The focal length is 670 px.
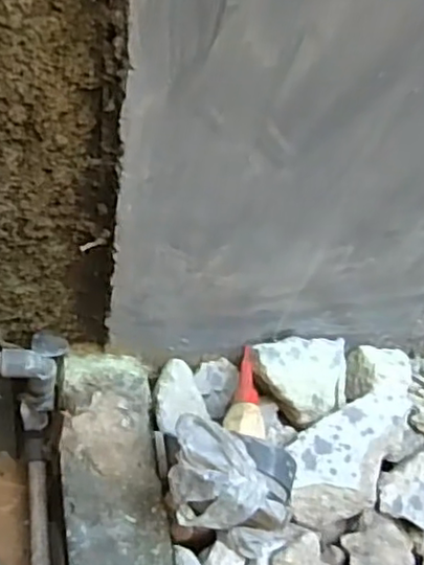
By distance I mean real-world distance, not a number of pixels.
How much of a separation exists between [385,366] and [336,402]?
8.5cm

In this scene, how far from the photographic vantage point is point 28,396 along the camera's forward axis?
71.5 cm

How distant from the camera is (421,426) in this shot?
2.635 feet

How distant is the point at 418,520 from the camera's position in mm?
734

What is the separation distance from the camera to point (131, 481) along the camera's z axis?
68.1cm

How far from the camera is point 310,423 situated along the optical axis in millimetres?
774

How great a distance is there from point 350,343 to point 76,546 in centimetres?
40.9

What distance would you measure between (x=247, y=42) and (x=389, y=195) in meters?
0.22

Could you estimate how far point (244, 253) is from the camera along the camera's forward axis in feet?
2.12

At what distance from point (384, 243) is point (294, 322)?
0.472 ft

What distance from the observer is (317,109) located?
522 mm

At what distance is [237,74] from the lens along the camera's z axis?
0.48 meters

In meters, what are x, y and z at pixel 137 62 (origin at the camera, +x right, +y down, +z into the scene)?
(-0.050, -0.138, 0.451)

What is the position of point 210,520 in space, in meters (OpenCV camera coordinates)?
(-0.001, 0.228, 0.618)

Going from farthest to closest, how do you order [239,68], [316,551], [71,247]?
[316,551], [71,247], [239,68]

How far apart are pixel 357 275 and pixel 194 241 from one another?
0.619 ft

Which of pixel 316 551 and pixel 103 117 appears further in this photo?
pixel 316 551

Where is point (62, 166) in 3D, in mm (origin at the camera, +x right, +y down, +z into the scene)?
(-118, -88, 527)

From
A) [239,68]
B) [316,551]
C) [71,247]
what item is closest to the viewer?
[239,68]

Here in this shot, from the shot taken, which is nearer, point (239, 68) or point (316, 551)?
point (239, 68)

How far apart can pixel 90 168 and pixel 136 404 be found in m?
0.29

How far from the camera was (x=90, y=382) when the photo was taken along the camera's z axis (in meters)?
0.72
